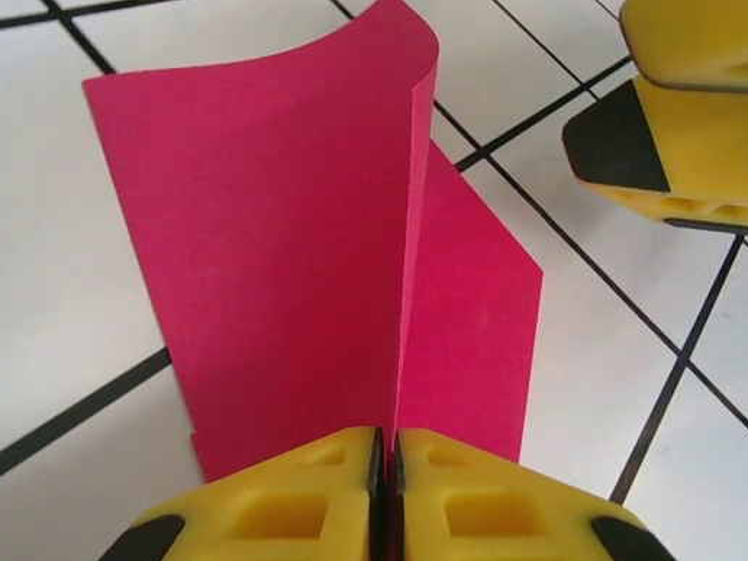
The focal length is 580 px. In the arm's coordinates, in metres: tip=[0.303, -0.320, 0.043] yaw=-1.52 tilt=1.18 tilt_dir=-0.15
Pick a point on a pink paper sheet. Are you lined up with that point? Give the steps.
Pink paper sheet: at (326, 267)
Spot straight below the gripper: (316, 503)
Error right in the picture ≈ -0.003 m
Error up in the picture ≈ 0.056 m
Picture right, in the arm's axes = (cos(yaw), sin(yaw)) = (cos(-1.52), sin(-1.52)) = (0.051, -0.999)
Picture up, in the arm's axes = (-sin(yaw), cos(yaw)) = (0.999, 0.051)
Move = error right × picture right + error up × picture up = -0.003 × (0.051, -0.999) + 0.056 × (0.999, 0.051) = (0.056, 0.006) m
New position = tip + move = (0.303, -0.320) + (0.056, 0.006) = (0.359, -0.314) m
Length of the move = √(0.056² + 0.006²) = 0.056 m
Lined up (within 0.02 m)? 0.056 ≥ 0.02, so no
